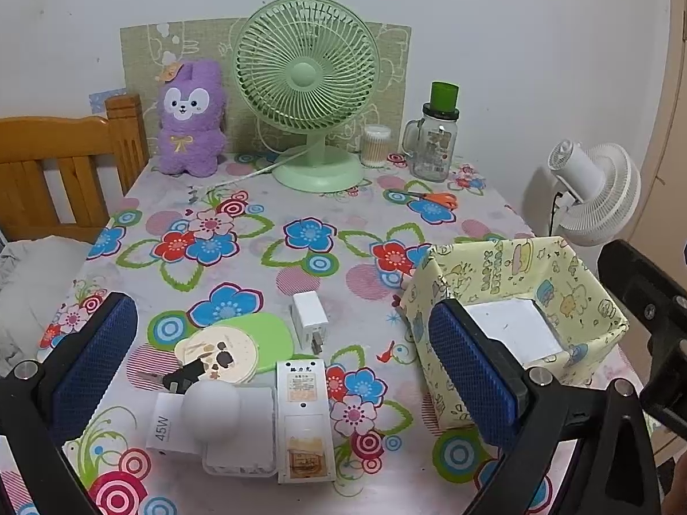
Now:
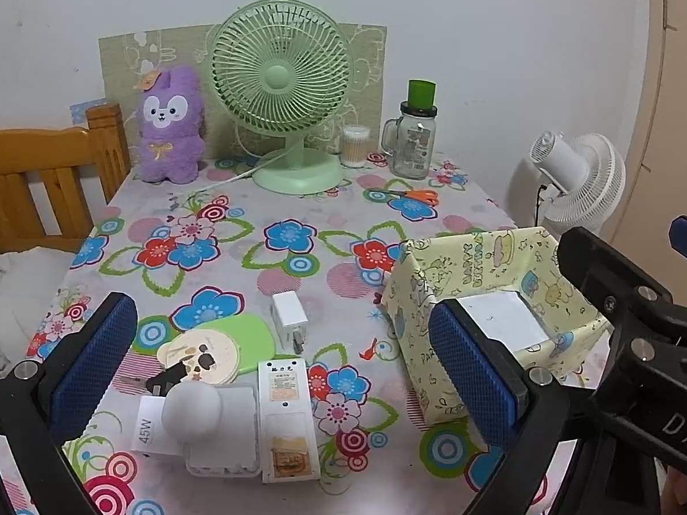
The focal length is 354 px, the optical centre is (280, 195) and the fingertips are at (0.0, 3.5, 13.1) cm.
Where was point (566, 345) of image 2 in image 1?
[580, 356]
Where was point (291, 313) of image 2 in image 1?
[311, 314]
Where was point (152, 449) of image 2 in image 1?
[169, 447]
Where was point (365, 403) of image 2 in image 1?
[380, 406]
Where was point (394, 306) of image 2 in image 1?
[414, 310]
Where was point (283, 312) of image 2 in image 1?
[303, 312]
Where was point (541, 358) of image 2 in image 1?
[555, 369]
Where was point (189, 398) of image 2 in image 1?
[208, 396]
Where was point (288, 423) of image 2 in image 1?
[305, 424]
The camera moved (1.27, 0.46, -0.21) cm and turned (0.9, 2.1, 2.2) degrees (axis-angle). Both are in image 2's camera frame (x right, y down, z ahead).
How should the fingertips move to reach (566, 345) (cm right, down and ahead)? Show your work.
Same point in image 1: (580, 356)
Lens distortion: too large to triangulate
Depth ≈ 19.7 cm
Right of the camera ≈ 23.2 cm
Down from the camera ≈ 12.2 cm
From the fingertips = (right, down, depth) - fingertips = (23.2, 12.2, 19.7) - (0.0, 3.5, 13.1) = (23.2, 8.7, 6.6) cm
Would the fingertips close on that exact spot? no
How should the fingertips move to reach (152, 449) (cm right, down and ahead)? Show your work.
Same point in image 1: (169, 447)
Lens distortion: too large to triangulate
Depth ≈ 20.9 cm
Right of the camera ≈ -10.0 cm
Down from the camera ≈ 19.8 cm
From the fingertips = (right, down, depth) - fingertips = (-10.0, 19.8, 20.9) - (0.0, 3.5, 13.1) = (-10.0, 16.3, 7.8) cm
Would the fingertips close on that exact spot? no
